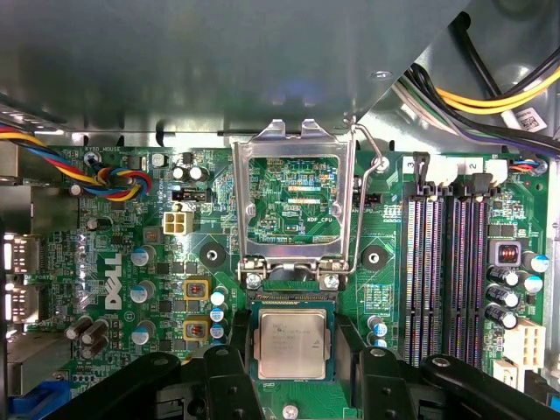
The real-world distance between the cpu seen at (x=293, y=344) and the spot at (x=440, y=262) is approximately eight centimetres.
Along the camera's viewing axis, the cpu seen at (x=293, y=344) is fifteen centimetres out.
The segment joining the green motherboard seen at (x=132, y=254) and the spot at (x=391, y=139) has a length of thirteen centimetres.
